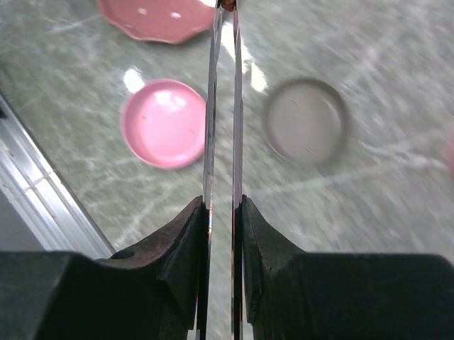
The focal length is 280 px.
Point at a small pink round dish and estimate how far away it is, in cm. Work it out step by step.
Pixel: (163, 117)
Edge pixels: (161, 168), (164, 79)
Size in the image = sqrt((164 - 161)**2 + (168 - 79)**2) = 89 px
True size ~ 11.3 cm
Distance = focal length * true size / size in the image = 280 * 11.3 / 89 = 35.6 cm
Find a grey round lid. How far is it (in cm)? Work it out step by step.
Pixel: (305, 122)
Edge pixels: (300, 163), (310, 79)
Size in the image = sqrt((310 - 300)**2 + (163 - 79)**2) = 85 px
True size ~ 11.1 cm
Distance = focal length * true size / size in the image = 280 * 11.1 / 85 = 36.6 cm
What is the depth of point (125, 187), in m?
0.406
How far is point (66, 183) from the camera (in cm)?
41.3
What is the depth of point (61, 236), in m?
0.424
